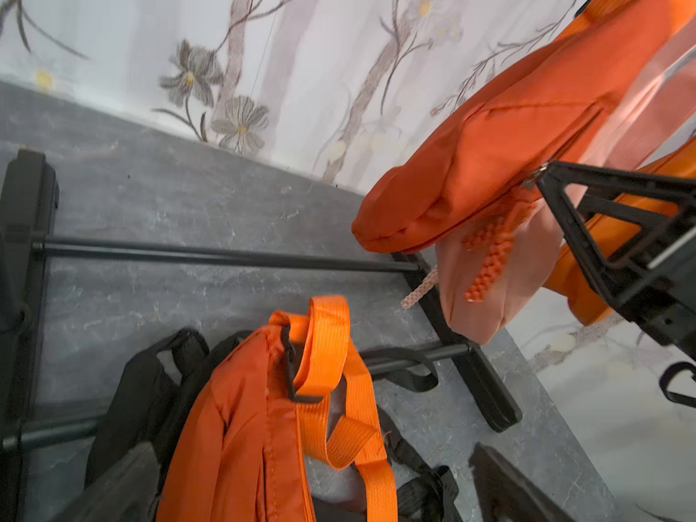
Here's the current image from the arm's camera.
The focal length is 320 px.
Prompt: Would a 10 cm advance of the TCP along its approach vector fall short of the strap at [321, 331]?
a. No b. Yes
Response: b.

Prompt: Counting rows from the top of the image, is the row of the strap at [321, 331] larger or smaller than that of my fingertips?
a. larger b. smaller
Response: b.

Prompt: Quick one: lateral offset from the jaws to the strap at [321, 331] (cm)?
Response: right 0.6 cm

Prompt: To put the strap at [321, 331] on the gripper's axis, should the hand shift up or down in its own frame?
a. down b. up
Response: a.

